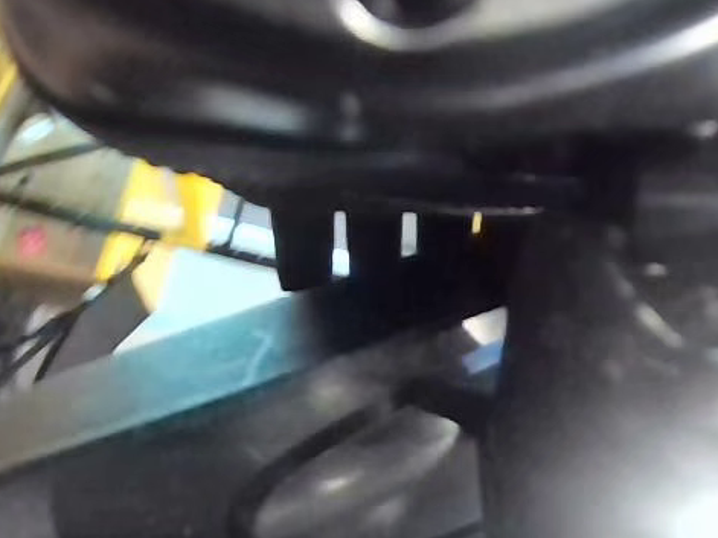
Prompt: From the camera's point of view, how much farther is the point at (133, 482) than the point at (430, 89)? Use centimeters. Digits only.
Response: 3.8

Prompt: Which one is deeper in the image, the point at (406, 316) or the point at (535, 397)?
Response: point at (406, 316)

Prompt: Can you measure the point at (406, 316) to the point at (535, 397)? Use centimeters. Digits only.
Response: 3.5

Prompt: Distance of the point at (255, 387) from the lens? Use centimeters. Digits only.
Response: 8.7

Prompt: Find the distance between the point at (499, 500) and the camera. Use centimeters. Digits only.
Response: 7.3

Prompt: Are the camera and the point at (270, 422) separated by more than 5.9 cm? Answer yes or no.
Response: yes

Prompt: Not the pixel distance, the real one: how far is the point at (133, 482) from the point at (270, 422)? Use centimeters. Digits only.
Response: 2.7

